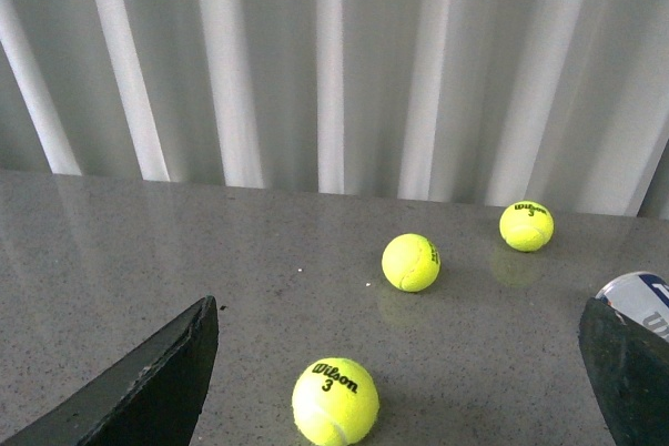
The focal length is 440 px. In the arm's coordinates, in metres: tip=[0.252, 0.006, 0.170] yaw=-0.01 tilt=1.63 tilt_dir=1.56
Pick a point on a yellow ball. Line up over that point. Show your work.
Yellow ball: at (334, 402)
Spot straight below the gripper: below the picture
Error right in the picture ≈ -0.017 m
Error up in the picture ≈ 0.148 m
Picture right, in the arm's axes = (cos(yaw), sin(yaw)) = (cos(-0.01), sin(-0.01)) = (1.000, -0.010)
Picture up, in the arm's axes = (-sin(yaw), cos(yaw)) = (0.010, 1.000)
Move = error right · picture right + error up · picture up = -0.017 · (1.000, -0.010) + 0.148 · (0.010, 1.000) = (-0.016, 0.148) m
New position = tip + move = (0.252, 0.006) + (-0.016, 0.148) = (0.236, 0.154) m
Length of the move = √((-0.016)² + 0.148²) = 0.149 m
Lined up before the move (within 0.02 m)? 0.149 ≥ 0.02, so no
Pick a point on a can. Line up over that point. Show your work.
Can: at (639, 294)
Spot straight below the gripper: below the picture
Error right in the picture ≈ 0.229 m
Error up in the picture ≈ 0.214 m
Picture right, in the arm's axes = (cos(yaw), sin(yaw)) = (cos(-0.01), sin(-0.01)) = (1.000, -0.010)
Picture up, in the arm's axes = (-sin(yaw), cos(yaw)) = (0.010, 1.000)
Move = error right · picture right + error up · picture up = 0.229 · (1.000, -0.010) + 0.214 · (0.010, 1.000) = (0.231, 0.212) m
New position = tip + move = (0.252, 0.006) + (0.231, 0.212) = (0.483, 0.218) m
Length of the move = √(0.231² + 0.212²) = 0.314 m
Lined up before the move (within 0.02 m)? 0.314 ≥ 0.02, so no
